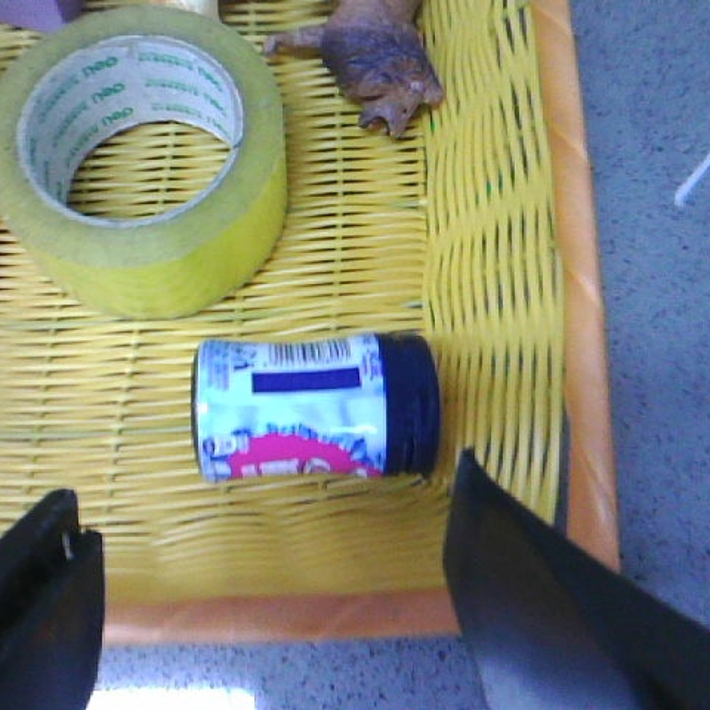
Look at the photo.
1. Find the gripper displacement, left-right and up-down in the camera view, that aligns it with the tape at pixel 126,67. Give it in cm. Digits only. Positive means right and up.
[-5.5, 6.9]
2. Find the gripper displacement, left-right and up-down in the camera view, that aligns it with the yellow woven basket at pixel 451,232. Give it in cm. Digits only. Use signs: + is right and up.
[7.2, 0.9]
3. How far is the yellow woven basket at pixel 451,232 in front of your fingers, counting only the direction they point in cm? Digits only.
18.3
